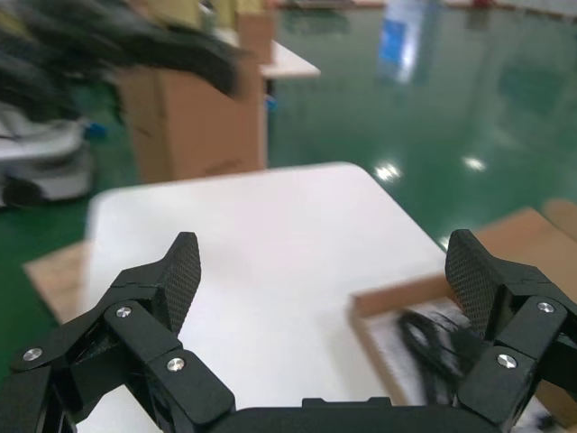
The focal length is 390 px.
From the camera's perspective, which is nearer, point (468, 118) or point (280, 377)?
point (280, 377)

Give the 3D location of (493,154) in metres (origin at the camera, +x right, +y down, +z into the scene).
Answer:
(1.456, -0.439, 2.732)

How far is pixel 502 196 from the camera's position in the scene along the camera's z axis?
2.325 metres

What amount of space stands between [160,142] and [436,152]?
2037 mm

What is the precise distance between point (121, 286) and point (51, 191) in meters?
2.544

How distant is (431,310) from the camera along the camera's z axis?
0.552m

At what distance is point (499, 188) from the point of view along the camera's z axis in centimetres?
239.5

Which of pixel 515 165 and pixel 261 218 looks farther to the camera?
pixel 515 165

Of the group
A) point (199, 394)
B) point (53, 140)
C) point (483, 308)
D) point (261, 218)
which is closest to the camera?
point (199, 394)

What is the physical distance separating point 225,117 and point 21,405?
1.495 metres

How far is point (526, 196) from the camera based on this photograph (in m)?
2.316

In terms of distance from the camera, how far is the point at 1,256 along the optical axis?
194.3 centimetres

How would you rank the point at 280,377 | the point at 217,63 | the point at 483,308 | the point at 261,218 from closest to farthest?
the point at 483,308 → the point at 217,63 → the point at 280,377 → the point at 261,218

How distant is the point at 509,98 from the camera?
349.3cm

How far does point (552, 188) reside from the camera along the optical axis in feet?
7.794

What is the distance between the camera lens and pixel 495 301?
111mm

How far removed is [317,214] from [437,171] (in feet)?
6.788

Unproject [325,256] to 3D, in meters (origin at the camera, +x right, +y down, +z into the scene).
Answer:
(0.061, 0.067, 0.655)

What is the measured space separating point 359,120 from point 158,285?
327.8 cm

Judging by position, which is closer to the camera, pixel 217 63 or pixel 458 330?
pixel 217 63

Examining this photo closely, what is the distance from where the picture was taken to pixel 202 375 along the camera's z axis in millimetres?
78

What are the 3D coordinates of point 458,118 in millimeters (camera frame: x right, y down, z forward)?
(1410, -811, 3209)

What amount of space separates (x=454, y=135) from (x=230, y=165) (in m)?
2.052
